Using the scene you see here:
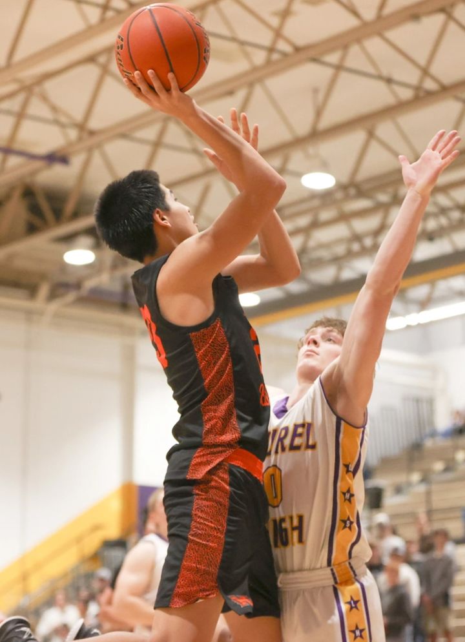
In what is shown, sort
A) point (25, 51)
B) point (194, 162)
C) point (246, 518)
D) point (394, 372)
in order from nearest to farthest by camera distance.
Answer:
point (246, 518)
point (25, 51)
point (194, 162)
point (394, 372)

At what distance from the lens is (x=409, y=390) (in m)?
26.5

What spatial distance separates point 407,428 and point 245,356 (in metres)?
23.0

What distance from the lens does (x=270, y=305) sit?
1805 cm

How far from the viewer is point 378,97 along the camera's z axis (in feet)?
47.1

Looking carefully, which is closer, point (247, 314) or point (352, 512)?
point (352, 512)

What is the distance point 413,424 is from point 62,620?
39.9ft

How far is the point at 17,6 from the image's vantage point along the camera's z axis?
1173 cm

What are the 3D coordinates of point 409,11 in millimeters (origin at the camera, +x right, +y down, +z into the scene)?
(1722, -3002, 10117)

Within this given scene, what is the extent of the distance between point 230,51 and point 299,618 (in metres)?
10.1

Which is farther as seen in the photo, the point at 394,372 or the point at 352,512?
the point at 394,372

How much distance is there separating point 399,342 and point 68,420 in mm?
10475

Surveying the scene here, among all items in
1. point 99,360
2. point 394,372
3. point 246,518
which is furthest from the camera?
point 394,372

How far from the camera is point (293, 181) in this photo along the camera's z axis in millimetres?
16781

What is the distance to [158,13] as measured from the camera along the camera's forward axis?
3.61m

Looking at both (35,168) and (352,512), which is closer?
(352,512)

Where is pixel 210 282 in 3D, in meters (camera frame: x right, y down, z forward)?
(-0.07, -0.13, 3.45)

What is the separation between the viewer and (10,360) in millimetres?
19297

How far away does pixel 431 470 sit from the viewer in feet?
73.6

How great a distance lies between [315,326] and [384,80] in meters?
9.69

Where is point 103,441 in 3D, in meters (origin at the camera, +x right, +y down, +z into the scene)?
(-2.53, 2.37, 20.45)

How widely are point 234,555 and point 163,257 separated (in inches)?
40.0

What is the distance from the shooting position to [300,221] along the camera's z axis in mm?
18766
